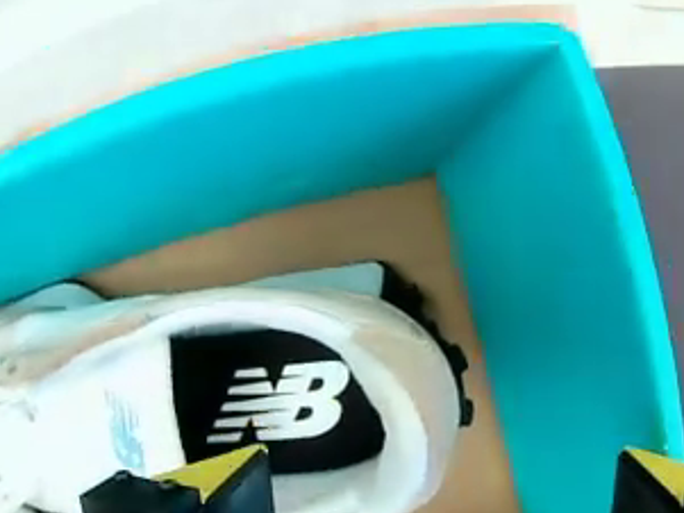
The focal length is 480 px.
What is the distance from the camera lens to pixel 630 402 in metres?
0.106

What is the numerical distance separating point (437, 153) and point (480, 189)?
0.026 m

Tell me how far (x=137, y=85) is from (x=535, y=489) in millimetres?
295

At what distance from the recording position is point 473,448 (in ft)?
0.734

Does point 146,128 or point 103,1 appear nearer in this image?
point 146,128

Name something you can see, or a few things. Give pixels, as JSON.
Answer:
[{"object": "back shoe", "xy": [257, 402]}]

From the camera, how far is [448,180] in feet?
0.700

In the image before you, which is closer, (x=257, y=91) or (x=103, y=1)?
(x=257, y=91)

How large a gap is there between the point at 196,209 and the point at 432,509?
185 millimetres

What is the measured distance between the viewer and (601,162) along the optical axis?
97mm

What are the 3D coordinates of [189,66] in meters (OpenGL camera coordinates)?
(-0.088, 0.103, -0.241)

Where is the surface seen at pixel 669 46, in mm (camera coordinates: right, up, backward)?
(223, 157, -259)

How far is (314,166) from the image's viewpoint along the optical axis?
0.168 meters

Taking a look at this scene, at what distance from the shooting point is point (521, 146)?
134 mm

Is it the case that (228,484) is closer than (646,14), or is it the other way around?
(228,484)

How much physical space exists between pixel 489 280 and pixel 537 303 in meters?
0.042

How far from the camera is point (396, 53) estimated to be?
0.097 m

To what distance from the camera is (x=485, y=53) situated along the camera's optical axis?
0.099 metres
